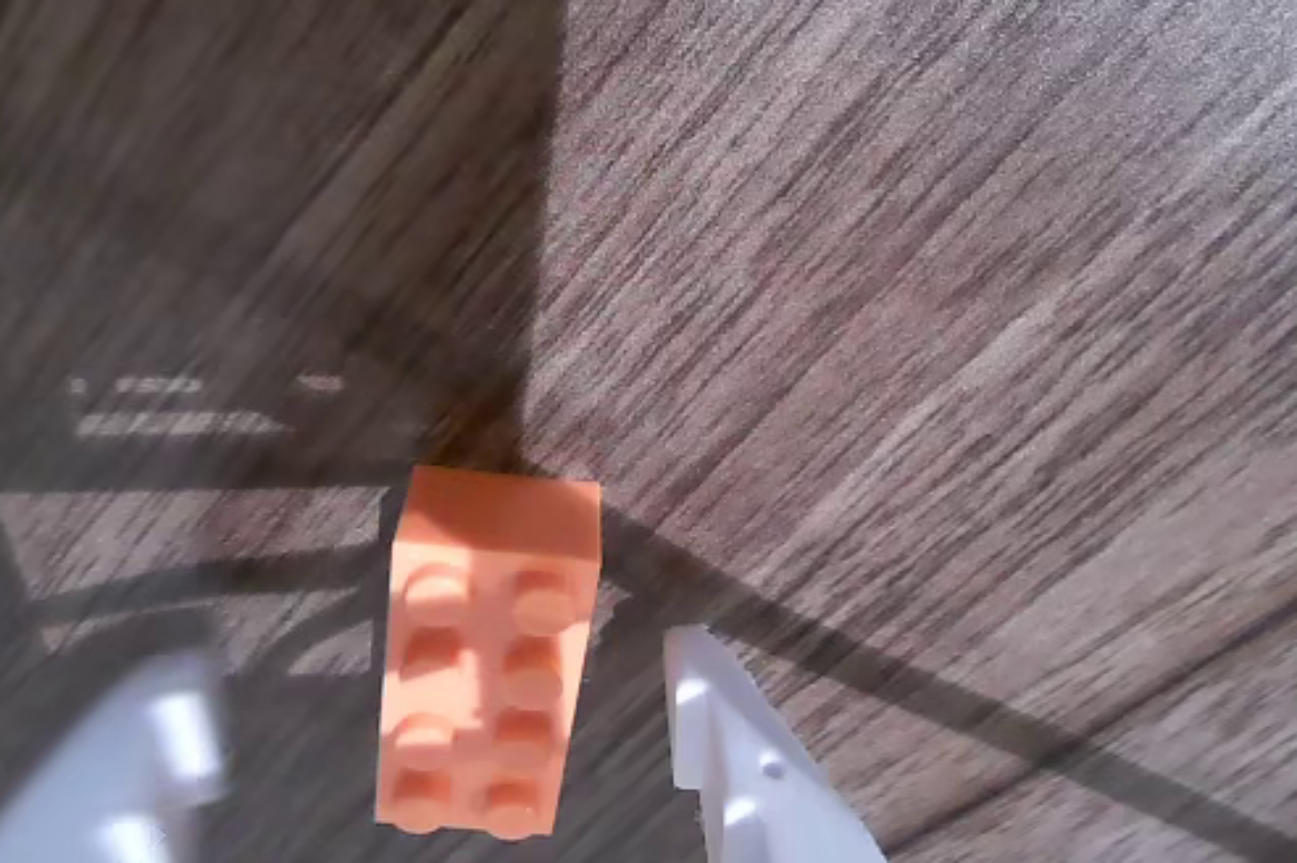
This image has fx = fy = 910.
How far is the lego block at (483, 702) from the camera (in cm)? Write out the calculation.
Real span: about 3.5 cm
Opposite edges: (473, 829), (502, 475)
Span in pixels = sqrt((502 - 473)^2 + (829 - 475)^2) = 355 px
Depth = focal length * real span / span in pixels = 910 * 3.5 / 355 = 9.0 cm
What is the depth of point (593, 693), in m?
0.101
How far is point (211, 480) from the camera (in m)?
0.091
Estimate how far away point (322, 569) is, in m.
0.095
